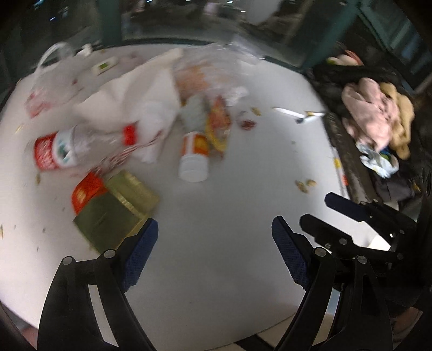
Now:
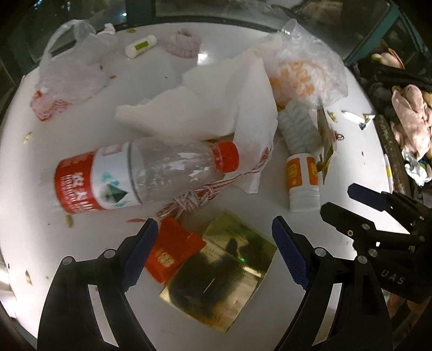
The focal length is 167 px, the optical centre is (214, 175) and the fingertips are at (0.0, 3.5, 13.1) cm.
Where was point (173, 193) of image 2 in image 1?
[96, 158]
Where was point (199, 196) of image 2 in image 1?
[110, 160]
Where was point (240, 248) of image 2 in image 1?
[128, 195]
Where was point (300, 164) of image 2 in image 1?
[188, 139]
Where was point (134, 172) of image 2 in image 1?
[75, 144]
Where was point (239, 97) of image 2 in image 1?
[145, 94]
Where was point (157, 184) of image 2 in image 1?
[85, 149]
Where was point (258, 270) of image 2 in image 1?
[139, 212]
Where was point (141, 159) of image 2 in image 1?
[79, 136]
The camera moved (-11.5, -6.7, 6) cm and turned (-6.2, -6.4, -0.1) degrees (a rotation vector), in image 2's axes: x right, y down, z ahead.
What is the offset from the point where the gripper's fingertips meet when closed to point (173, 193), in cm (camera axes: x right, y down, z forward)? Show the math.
Same point in image 1: (96, 158)
Lens distortion: too large to triangulate
Estimated depth ≈ 14.8 cm
Right of the camera ≈ -3.8 cm
Down from the camera ≈ 1.6 cm
Offset = (right, down, depth) − fingertips = (-3.8, 1.6, 14.8) − (0.0, 3.5, 13.1) = (-3.8, -1.9, 1.7) cm
Between the fingers? no
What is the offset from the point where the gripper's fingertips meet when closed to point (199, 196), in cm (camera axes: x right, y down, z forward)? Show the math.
Same point in image 1: (110, 160)
Lens distortion: too large to triangulate
Estimated depth ≈ 16.7 cm
Right of the camera = (x − centre x) × depth / focal length = (199 − 214) × 16.7 / 167 = -1.5 cm
Down from the camera = (y − centre y) × depth / focal length = (196 − 175) × 16.7 / 167 = 2.1 cm
Offset = (right, down, depth) − fingertips = (-1.5, 2.1, 16.7) − (0.0, 3.5, 13.1) = (-1.5, -1.4, 3.6) cm
Between the fingers? no
